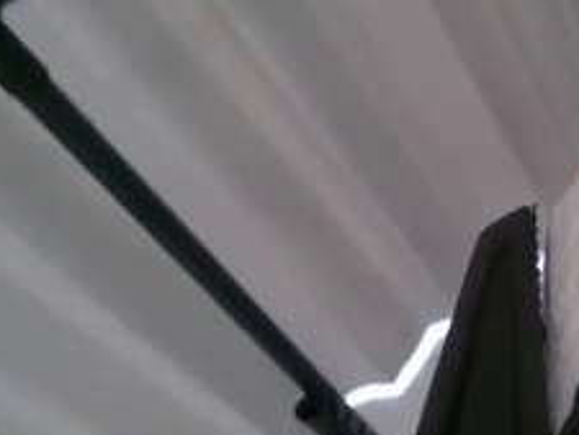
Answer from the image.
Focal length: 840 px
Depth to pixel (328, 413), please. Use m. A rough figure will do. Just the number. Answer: 0.67
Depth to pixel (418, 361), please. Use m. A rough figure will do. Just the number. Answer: 1.38
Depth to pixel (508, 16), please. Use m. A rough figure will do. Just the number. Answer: 1.14
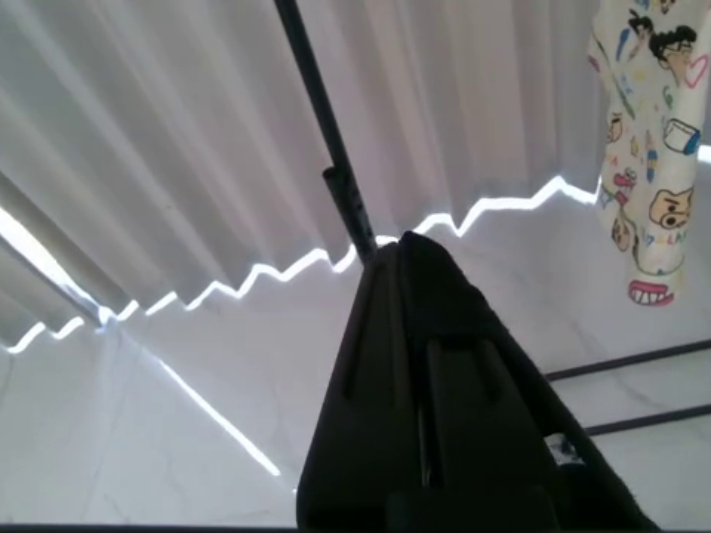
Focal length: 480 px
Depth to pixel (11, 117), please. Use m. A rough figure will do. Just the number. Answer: 1.02
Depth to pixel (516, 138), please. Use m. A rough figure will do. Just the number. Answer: 1.14
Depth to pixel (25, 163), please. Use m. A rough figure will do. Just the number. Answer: 1.10
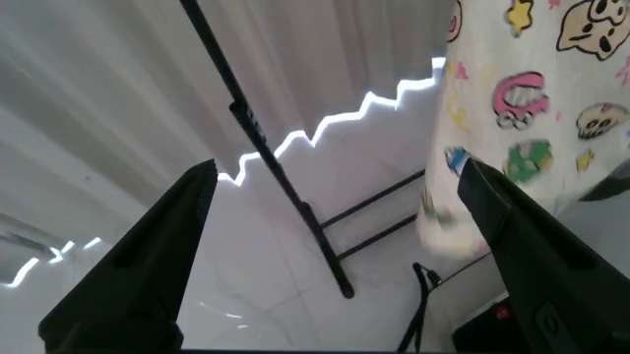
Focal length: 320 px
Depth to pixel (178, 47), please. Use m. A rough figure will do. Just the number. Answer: 0.94
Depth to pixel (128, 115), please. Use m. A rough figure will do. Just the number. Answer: 1.02
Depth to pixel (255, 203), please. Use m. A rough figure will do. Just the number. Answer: 1.24
